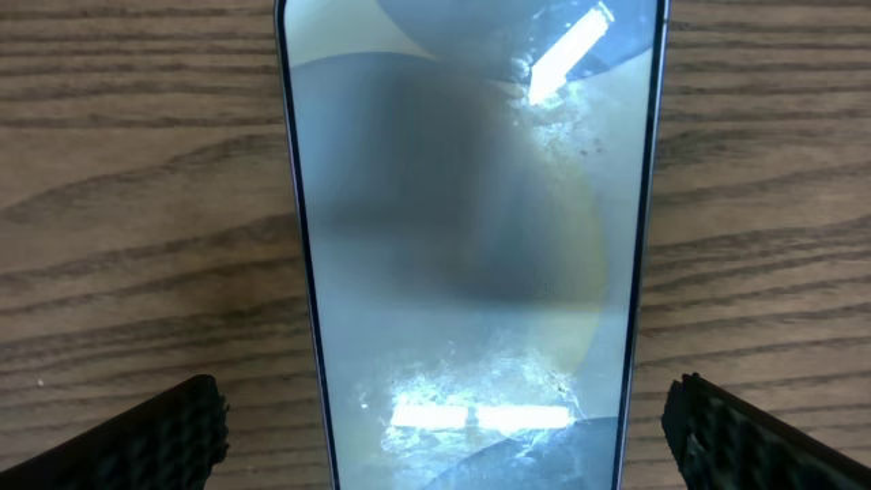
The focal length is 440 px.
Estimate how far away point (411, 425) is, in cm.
11.5
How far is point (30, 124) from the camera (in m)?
0.099
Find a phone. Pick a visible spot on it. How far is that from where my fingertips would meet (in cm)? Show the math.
Where the fingertips would meet: pixel (432, 402), depth ~ 9.5 cm
Phone: pixel (472, 104), depth ~ 9.5 cm
Forward = object depth - fingertip depth = 9.5 - 9.5 = 0.0 cm
Right of the fingertips ~ 0.9 cm
Down from the fingertips ~ -6.4 cm
Distance = sqrt(forward**2 + right**2 + down**2) = sqrt(0.0**2 + 0.9**2 + (-6.4)**2) = 6.5 cm
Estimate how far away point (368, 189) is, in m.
0.100
